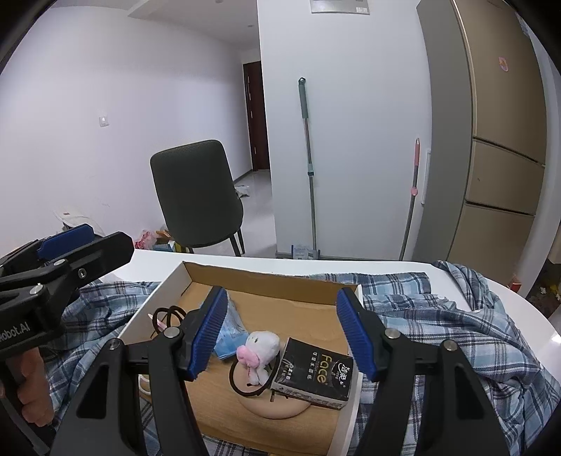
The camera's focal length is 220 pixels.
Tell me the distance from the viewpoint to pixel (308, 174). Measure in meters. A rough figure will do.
1.22
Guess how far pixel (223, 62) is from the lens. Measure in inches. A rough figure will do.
100
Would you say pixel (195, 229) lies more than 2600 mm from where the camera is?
No.
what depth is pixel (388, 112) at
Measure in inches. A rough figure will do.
36
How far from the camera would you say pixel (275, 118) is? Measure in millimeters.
1120
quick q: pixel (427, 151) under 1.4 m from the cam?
Yes.
